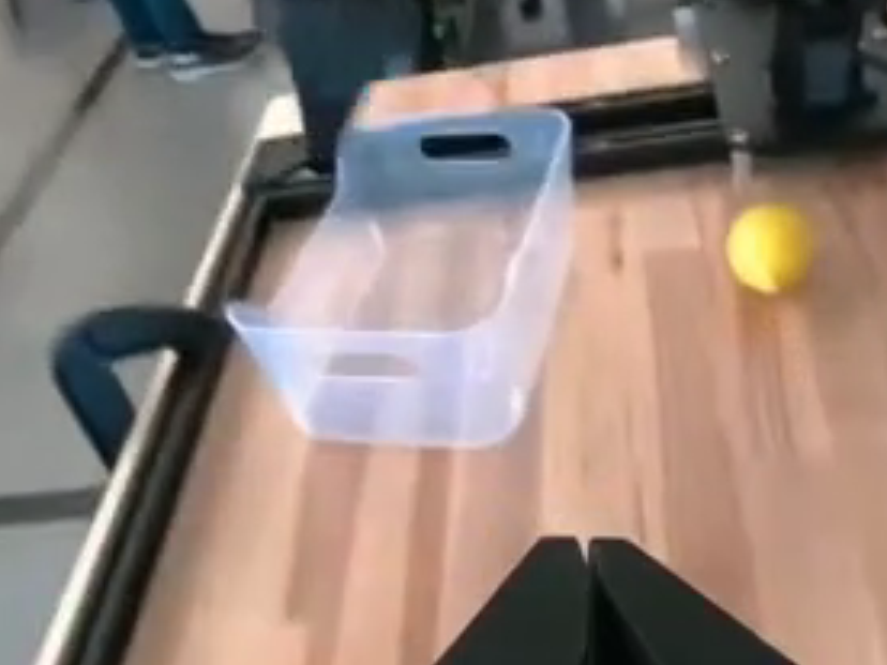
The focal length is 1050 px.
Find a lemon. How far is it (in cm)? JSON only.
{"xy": [772, 229], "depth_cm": 54.3}
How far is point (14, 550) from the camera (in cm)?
178.4
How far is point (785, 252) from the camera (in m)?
0.542
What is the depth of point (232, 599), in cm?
47.5
